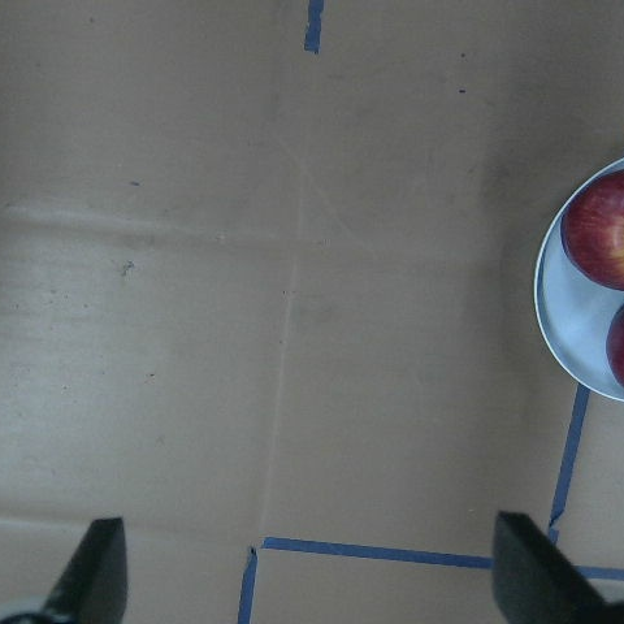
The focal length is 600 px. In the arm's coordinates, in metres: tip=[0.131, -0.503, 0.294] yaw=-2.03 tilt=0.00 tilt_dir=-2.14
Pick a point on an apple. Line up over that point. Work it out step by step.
Apple: at (618, 224)
Where the gripper would land: (276, 345)
Gap right in the image ≈ 0.211 m
Gap up in the image ≈ 0.083 m
Image right, in the arm's axes = (cos(yaw), sin(yaw)) = (cos(-2.03), sin(-2.03)) = (-0.443, -0.896)
Image up, in the arm's axes = (-sin(yaw), cos(yaw)) = (0.896, -0.443)
Move = gap right * image right + gap up * image up = 0.211 * (-0.443, -0.896) + 0.083 * (0.896, -0.443) = (-0.019, -0.226) m
New position = tip + move = (0.131, -0.503) + (-0.019, -0.226) = (0.112, -0.729) m
Length of the move = sqrt((-0.019)^2 + (-0.226)^2) = 0.227 m
Lined up to begin with (within 0.02 m)? 0.227 >= 0.02, so no
